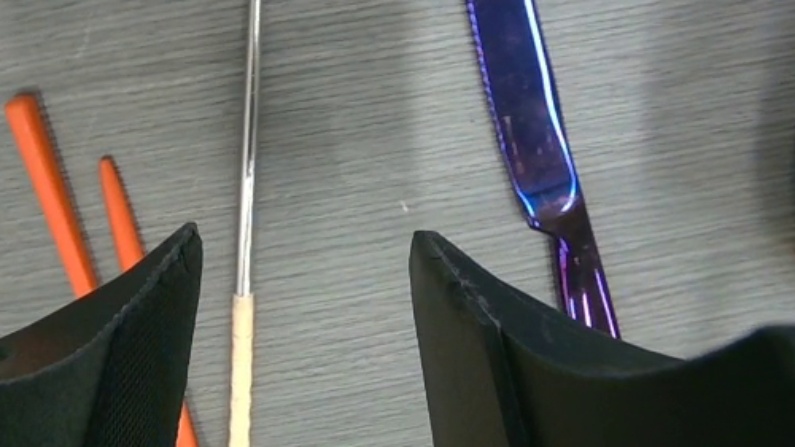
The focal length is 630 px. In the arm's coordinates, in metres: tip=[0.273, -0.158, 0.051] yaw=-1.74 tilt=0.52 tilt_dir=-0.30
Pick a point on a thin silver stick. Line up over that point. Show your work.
Thin silver stick: pixel (247, 193)
Spot straight below the gripper: (303, 180)
Offset right in the picture ≈ -0.017 m
Offset up in the picture ≈ -0.004 m
Picture right, in the arm's axes = (cos(yaw), sin(yaw)) = (cos(-1.74), sin(-1.74)) = (-0.168, -0.986)
Picture up, in the arm's axes = (-sin(yaw), cos(yaw)) = (0.986, -0.168)
Move = offset right × picture right + offset up × picture up = -0.017 × (-0.168, -0.986) + (-0.004) × (0.986, -0.168) = (-0.001, 0.017) m
Goal = tip + move = (0.273, -0.158) + (-0.001, 0.017) = (0.272, -0.141) m
Distance to move = √((-0.001)² + 0.017²) = 0.017 m
Lined up already (within 0.02 m)? 0.017 < 0.02, so yes
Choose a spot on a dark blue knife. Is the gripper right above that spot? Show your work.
Dark blue knife: pixel (515, 81)
Spot straight below the gripper: (303, 180)
Offset right in the picture ≈ 0.060 m
Offset up in the picture ≈ 0.030 m
Picture right, in the arm's axes = (cos(yaw), sin(yaw)) = (cos(-1.74), sin(-1.74)) = (-0.168, -0.986)
Picture up, in the arm's axes = (-sin(yaw), cos(yaw)) = (0.986, -0.168)
Move = offset right × picture right + offset up × picture up = 0.060 × (-0.168, -0.986) + 0.030 × (0.986, -0.168) = (0.019, -0.064) m
Goal = tip + move = (0.273, -0.158) + (0.019, -0.064) = (0.292, -0.222) m
Distance to move = √(0.019² + (-0.064)²) = 0.067 m
Lined up (within 0.02 m)? 0.067 ≥ 0.02, so no
